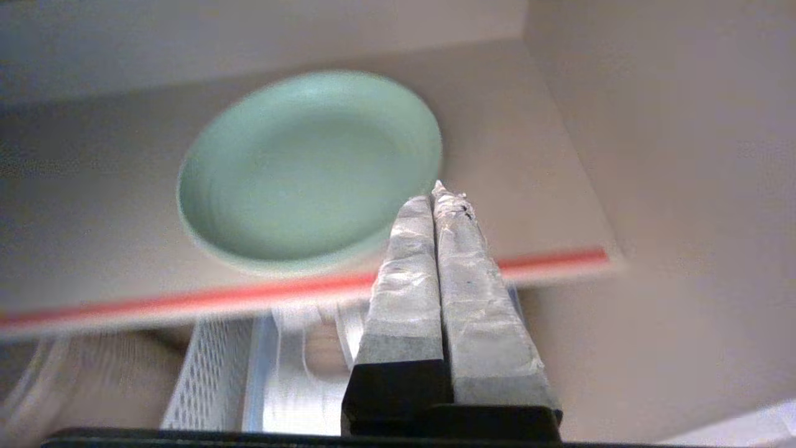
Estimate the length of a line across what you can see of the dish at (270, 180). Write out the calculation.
Physical size ≈ 20.6 cm
Edge pixels: (179, 203), (441, 139)
Size in pixels = √((441 - 179)² + (203 - 139)²) = 270 px
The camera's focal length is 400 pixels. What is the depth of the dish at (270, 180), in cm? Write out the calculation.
Depth = focal length × physical size / size in pixels = 400 × 20.6 / 270 = 30.5 cm
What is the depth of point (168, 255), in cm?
30.4
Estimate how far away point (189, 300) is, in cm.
27.9
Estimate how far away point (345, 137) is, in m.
0.348
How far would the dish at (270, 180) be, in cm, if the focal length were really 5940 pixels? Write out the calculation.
Depth = focal length × physical size / size in pixels = 5940 × 20.6 / 270 = 453.2 cm
